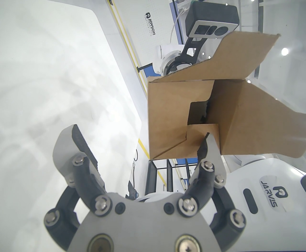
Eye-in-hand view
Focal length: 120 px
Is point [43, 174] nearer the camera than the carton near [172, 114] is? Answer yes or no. no
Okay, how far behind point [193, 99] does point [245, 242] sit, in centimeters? 16.9
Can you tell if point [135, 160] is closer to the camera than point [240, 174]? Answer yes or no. no
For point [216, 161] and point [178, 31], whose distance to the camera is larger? point [178, 31]
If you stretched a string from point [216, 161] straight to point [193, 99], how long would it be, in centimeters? 5.4
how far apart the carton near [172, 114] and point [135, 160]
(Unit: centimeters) 185.6
